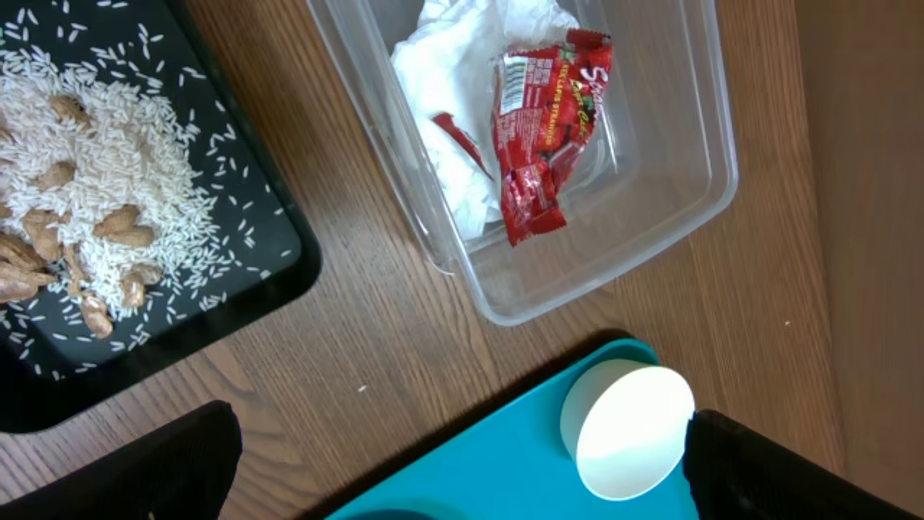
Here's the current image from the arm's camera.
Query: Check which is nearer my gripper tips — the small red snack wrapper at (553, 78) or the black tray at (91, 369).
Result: small red snack wrapper
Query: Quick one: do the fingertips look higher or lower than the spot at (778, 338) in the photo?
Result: lower
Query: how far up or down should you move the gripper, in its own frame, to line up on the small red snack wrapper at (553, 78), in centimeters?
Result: up by 4.9
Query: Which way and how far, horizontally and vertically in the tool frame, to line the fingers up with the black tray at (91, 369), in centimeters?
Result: left by 22.0, down by 10.6
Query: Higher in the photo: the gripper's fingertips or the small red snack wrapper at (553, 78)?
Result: the small red snack wrapper at (553, 78)
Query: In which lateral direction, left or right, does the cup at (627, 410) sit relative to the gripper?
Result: right
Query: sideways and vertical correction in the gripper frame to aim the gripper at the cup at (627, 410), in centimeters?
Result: right by 13.2, down by 20.3
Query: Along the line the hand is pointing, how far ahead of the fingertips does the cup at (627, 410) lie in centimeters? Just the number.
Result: 21.7
